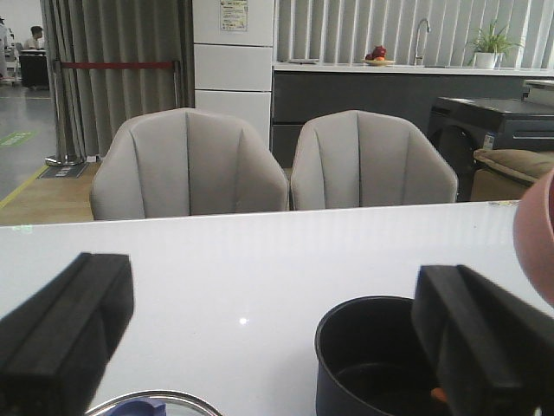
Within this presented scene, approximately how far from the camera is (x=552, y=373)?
73 mm

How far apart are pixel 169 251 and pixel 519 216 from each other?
565 mm

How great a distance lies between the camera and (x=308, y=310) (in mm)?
593

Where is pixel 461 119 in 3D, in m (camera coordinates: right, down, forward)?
(0.978, -0.369, 2.270)

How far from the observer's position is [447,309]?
0.302 feet

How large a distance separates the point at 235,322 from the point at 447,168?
2.855 ft

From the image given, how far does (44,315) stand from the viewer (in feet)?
0.25

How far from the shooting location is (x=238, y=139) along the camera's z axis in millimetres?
1182

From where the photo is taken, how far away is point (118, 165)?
42.10 inches

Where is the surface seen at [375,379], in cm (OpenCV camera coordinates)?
(10.8, 21.0, 47.2)

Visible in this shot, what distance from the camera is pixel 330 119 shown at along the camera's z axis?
129.0cm

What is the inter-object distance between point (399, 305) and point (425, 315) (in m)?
0.39

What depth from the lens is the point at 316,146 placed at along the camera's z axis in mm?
1228

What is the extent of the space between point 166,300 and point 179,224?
0.27m

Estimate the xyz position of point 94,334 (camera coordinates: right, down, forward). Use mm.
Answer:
(-35, 27, 81)

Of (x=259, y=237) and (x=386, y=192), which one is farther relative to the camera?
(x=386, y=192)

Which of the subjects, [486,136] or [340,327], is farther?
[486,136]

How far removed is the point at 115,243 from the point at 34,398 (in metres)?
0.75

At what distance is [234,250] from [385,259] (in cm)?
26.8

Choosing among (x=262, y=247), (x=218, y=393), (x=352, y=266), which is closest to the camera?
(x=218, y=393)

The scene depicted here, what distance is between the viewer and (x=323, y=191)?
1235 millimetres

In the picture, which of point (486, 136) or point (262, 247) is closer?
point (262, 247)

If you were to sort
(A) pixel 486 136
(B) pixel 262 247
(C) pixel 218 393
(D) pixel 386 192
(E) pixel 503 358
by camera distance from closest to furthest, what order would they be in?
(E) pixel 503 358 < (C) pixel 218 393 < (B) pixel 262 247 < (D) pixel 386 192 < (A) pixel 486 136
